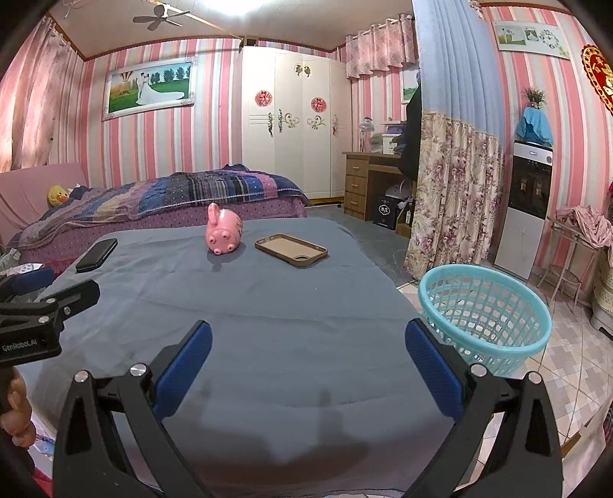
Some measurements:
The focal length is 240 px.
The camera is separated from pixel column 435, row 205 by 1.1 meters.
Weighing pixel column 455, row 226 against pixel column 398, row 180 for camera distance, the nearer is pixel column 455, row 226.
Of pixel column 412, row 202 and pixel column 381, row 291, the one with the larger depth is pixel column 412, row 202.
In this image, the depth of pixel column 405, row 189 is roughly 2.1 meters.
